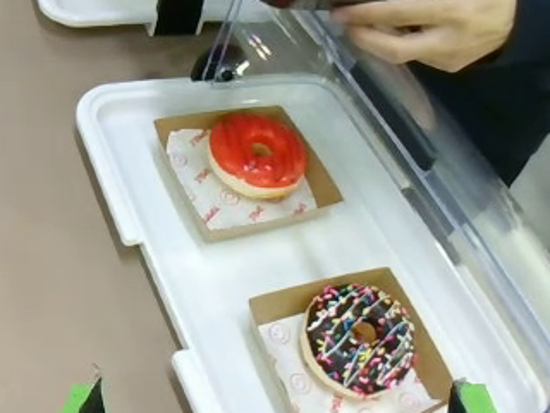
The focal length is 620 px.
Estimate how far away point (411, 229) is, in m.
0.605
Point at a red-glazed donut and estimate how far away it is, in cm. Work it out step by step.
Position in the image: (256, 155)
Edges: (210, 141), (303, 172)
Apparent span = sqrt((303 - 210)**2 + (172 - 141)**2) = 98 px
Actual span ~ 8.9 cm
Distance from the camera = focal length * actual span / apparent span = 620 * 8.9 / 98 = 56.3 cm
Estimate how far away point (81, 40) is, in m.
0.644
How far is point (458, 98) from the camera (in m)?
0.736
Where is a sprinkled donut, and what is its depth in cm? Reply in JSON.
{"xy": [360, 332], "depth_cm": 47.4}
